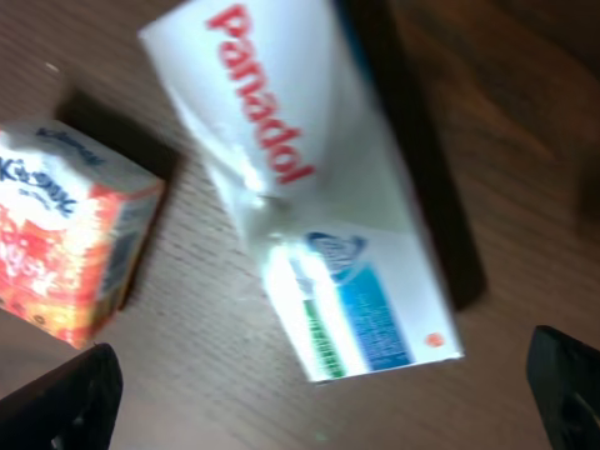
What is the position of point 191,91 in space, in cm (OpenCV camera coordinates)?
(-2.9, -3.6, 10.9)

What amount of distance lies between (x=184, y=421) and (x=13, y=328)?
99mm

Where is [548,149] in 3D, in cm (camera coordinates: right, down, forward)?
(7.1, -2.2, 11.3)

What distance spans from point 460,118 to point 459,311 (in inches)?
2.56

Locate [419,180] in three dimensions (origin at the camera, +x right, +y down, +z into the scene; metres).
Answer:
(0.037, -0.014, 0.126)

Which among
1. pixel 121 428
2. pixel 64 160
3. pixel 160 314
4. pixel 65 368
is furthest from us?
pixel 121 428

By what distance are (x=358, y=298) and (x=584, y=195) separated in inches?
2.84

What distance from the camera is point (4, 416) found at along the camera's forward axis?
6.6 cm

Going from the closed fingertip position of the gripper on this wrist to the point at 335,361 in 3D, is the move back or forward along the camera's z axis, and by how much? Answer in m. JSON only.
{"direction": "forward", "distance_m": 0.036}

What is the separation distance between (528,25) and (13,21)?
0.169m

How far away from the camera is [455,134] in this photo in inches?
4.66

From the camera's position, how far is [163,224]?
15.9 cm

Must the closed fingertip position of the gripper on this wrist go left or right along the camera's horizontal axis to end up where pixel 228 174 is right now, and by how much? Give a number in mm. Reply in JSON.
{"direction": "left", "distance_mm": 23}

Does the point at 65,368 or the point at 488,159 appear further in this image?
the point at 488,159

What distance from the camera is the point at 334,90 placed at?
0.331 feet

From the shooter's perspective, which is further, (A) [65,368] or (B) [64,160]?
(B) [64,160]

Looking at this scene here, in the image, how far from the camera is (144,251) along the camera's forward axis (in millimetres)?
166

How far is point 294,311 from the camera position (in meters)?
0.126

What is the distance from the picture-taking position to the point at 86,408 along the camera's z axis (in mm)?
82

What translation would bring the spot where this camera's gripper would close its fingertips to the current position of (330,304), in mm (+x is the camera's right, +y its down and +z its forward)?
(6, -11, 27)

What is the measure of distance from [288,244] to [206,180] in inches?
1.85

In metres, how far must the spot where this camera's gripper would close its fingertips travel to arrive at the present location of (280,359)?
0.075

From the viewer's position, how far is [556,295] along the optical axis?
126 millimetres

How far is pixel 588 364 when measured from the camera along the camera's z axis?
73mm

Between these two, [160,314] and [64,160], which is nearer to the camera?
[64,160]

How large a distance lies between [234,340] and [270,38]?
0.119 meters

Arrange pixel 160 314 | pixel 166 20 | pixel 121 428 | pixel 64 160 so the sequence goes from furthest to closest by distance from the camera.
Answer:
pixel 121 428 → pixel 160 314 → pixel 64 160 → pixel 166 20
